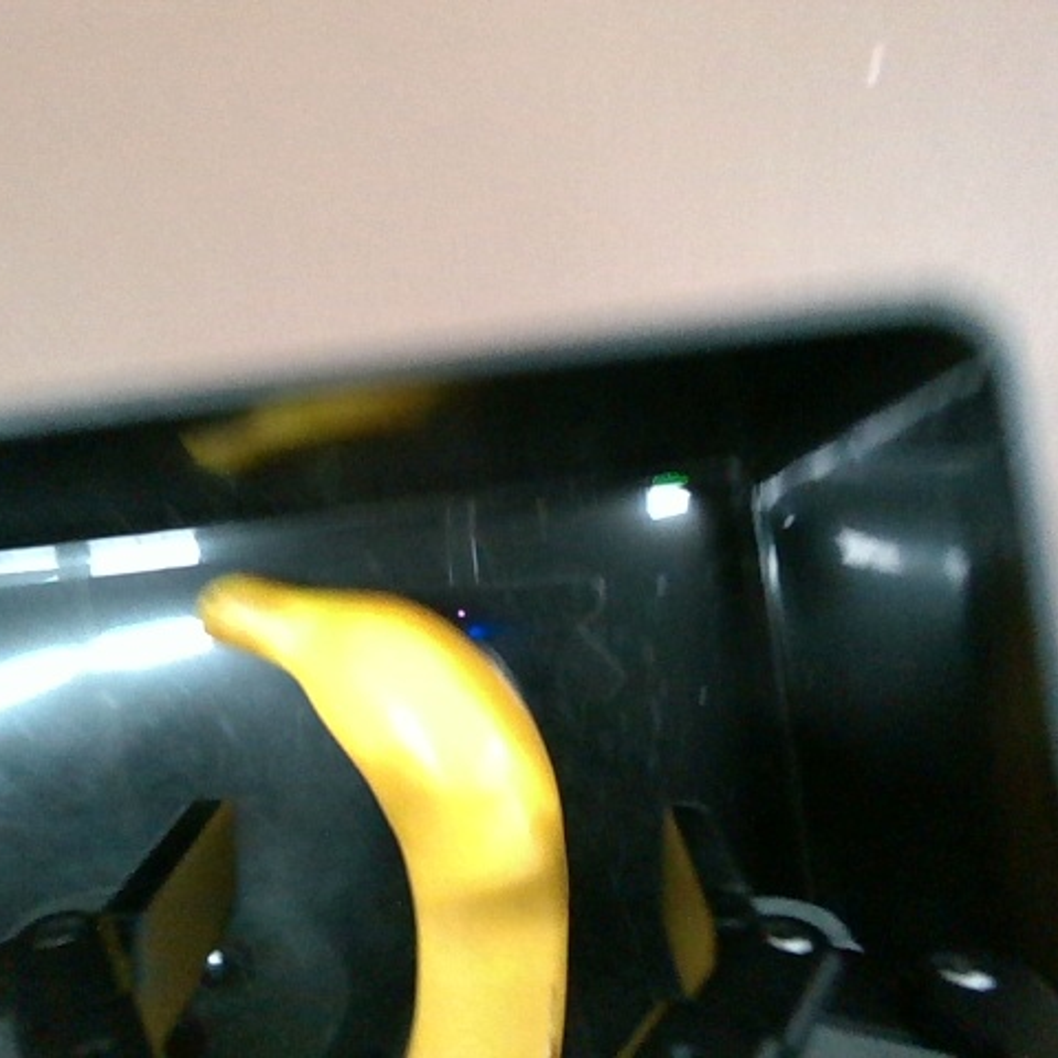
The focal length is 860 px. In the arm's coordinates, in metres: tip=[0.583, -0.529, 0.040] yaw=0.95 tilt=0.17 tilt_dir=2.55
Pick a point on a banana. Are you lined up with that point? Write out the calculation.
Banana: at (450, 772)
Going straight down, the gripper lands at: (447, 861)
Offset right in the image ≈ 0.001 m
Offset up in the image ≈ 0.017 m
Image right, in the arm's axes = (cos(yaw), sin(yaw)) = (cos(0.95), sin(0.95)) = (0.582, 0.813)
Image up, in the arm's axes = (-sin(yaw), cos(yaw)) = (-0.813, 0.582)
Move = offset right × image right + offset up × image up = 0.001 × (0.582, 0.813) + 0.017 × (-0.813, 0.582) = (-0.013, 0.011) m
Goal = tip + move = (0.583, -0.529) + (-0.013, 0.011) = (0.570, -0.518) m
Distance to move = √((-0.013)² + 0.011²) = 0.017 m
Lined up (within 0.02 m)? 0.017 < 0.02, so yes
